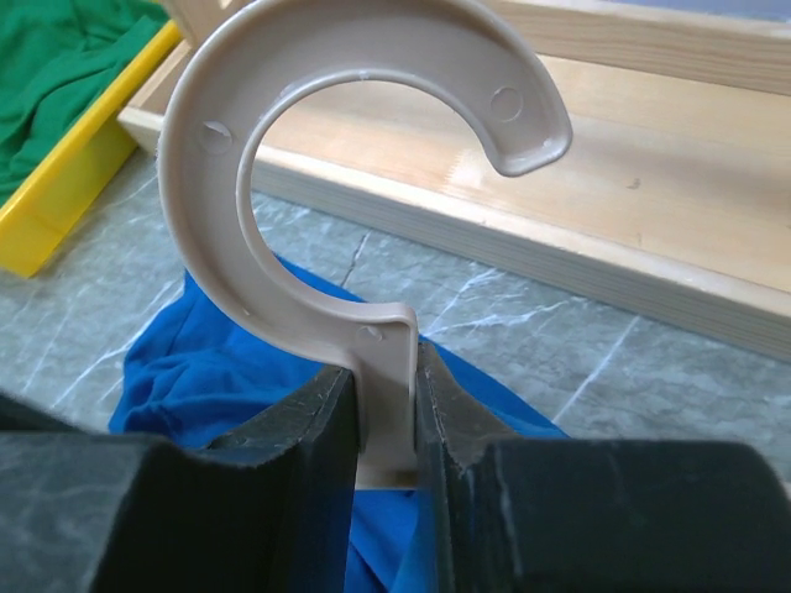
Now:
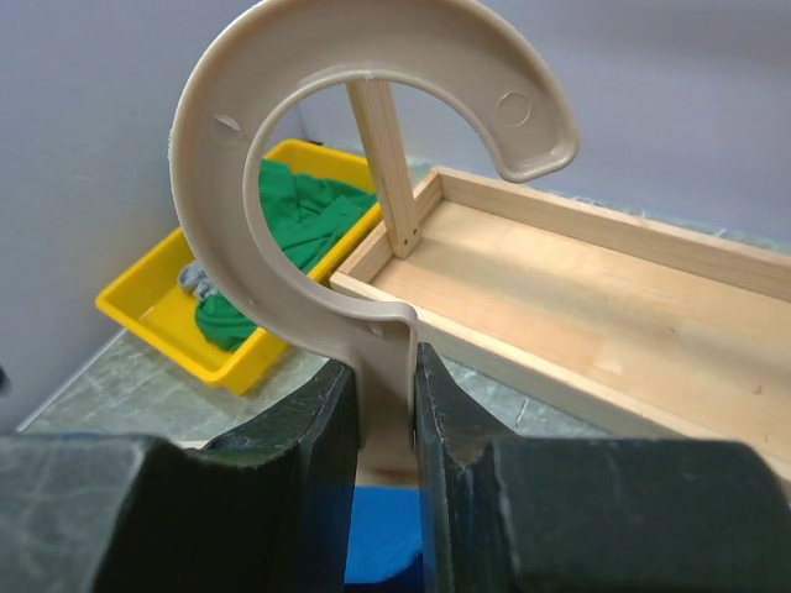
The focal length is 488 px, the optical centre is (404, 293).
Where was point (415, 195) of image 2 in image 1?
[224, 4]
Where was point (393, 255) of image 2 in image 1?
hidden
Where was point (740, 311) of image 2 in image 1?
[623, 96]
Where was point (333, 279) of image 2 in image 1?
[122, 117]
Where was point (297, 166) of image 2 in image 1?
out of view
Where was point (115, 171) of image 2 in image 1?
out of view
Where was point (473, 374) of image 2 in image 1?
[306, 212]
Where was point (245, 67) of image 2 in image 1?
moved
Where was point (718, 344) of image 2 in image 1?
[594, 137]
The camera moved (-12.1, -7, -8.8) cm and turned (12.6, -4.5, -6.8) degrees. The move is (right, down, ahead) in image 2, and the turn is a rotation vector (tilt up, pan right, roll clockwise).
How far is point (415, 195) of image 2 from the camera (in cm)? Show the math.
Match in image 1: (224, 4)
Lens distortion: small
With the camera's turn undone = (224, 4) rotated by (-12.6, 4.5, 6.8) degrees = (307, 124)
Shift in x = 307 - 415 = -108 px
Pixels from centre = 307 - 404 = -97 px
Depth = (focal length × move right - pixels from centre × move ahead) / shift = (488 × (-12.1) - (-97) × (-8.8)) / (-108) = (-5904.8 - 853.6) / (-108) = -6758.4 / (-108) = 62.6 cm
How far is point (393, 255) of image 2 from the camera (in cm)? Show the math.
Match in image 1: hidden, so can't triangulate
Estimated depth ≈ 63.4 cm
